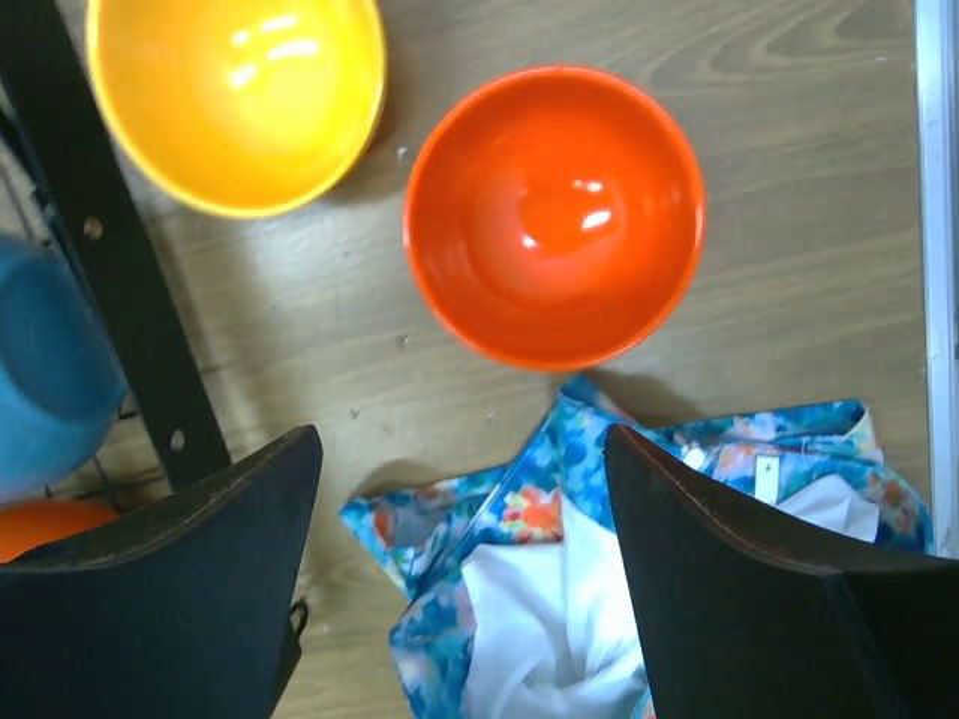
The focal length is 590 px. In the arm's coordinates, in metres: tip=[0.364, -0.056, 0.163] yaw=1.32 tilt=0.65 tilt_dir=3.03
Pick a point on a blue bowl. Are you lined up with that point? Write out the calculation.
Blue bowl: at (62, 378)
Going straight down, the gripper lands at: (490, 364)
Error right in the picture ~ -0.170 m
Error up in the picture ~ -0.003 m
Picture right, in the arm's axes = (cos(yaw), sin(yaw)) = (cos(1.32), sin(1.32)) = (0.248, 0.969)
Picture up, in the arm's axes = (-sin(yaw), cos(yaw)) = (-0.969, 0.248)
Move = error right * picture right + error up * picture up = -0.170 * (0.248, 0.969) + (-0.003) * (-0.969, 0.248) = (-0.039, -0.165) m
New position = tip + move = (0.364, -0.056) + (-0.039, -0.165) = (0.325, -0.221) m
Length of the move = sqrt((-0.039)**2 + (-0.165)**2) = 0.170 m
Lined up (within 0.02 m)? 0.170 >= 0.02, so no
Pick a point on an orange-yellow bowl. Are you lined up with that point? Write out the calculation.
Orange-yellow bowl: at (244, 104)
Going straight down, the gripper lands at: (490, 364)
Error right in the picture ~ -0.108 m
Error up in the picture ~ 0.107 m
Picture right, in the arm's axes = (cos(yaw), sin(yaw)) = (cos(1.32), sin(1.32)) = (0.248, 0.969)
Picture up, in the arm's axes = (-sin(yaw), cos(yaw)) = (-0.969, 0.248)
Move = error right * picture right + error up * picture up = -0.108 * (0.248, 0.969) + 0.107 * (-0.969, 0.248) = (-0.130, -0.078) m
New position = tip + move = (0.364, -0.056) + (-0.130, -0.078) = (0.234, -0.134) m
Length of the move = sqrt((-0.130)**2 + (-0.078)**2) = 0.152 m
Lined up (within 0.02 m)? 0.152 >= 0.02, so no
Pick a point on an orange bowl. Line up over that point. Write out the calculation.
Orange bowl: at (555, 217)
Going straight down, the gripper lands at: (490, 364)
Error right in the picture ~ 0.025 m
Error up in the picture ~ 0.055 m
Picture right, in the arm's axes = (cos(yaw), sin(yaw)) = (cos(1.32), sin(1.32)) = (0.248, 0.969)
Picture up, in the arm's axes = (-sin(yaw), cos(yaw)) = (-0.969, 0.248)
Move = error right * picture right + error up * picture up = 0.025 * (0.248, 0.969) + 0.055 * (-0.969, 0.248) = (-0.047, 0.038) m
New position = tip + move = (0.364, -0.056) + (-0.047, 0.038) = (0.317, -0.018) m
Length of the move = sqrt((-0.047)**2 + 0.038**2) = 0.060 m
Lined up before moving (within 0.02 m)? 0.060 >= 0.02, so no
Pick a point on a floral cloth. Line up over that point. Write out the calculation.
Floral cloth: at (421, 532)
Going straight down, the gripper lands at: (490, 364)
Error right in the picture ~ -0.038 m
Error up in the picture ~ -0.096 m
Picture right, in the arm's axes = (cos(yaw), sin(yaw)) = (cos(1.32), sin(1.32)) = (0.248, 0.969)
Picture up, in the arm's axes = (-sin(yaw), cos(yaw)) = (-0.969, 0.248)
Move = error right * picture right + error up * picture up = -0.038 * (0.248, 0.969) + (-0.096) * (-0.969, 0.248) = (0.084, -0.061) m
New position = tip + move = (0.364, -0.056) + (0.084, -0.061) = (0.448, -0.117) m
Length of the move = sqrt(0.084**2 + (-0.061)**2) = 0.104 m
Lined up before moving (within 0.02 m)? 0.104 >= 0.02, so no
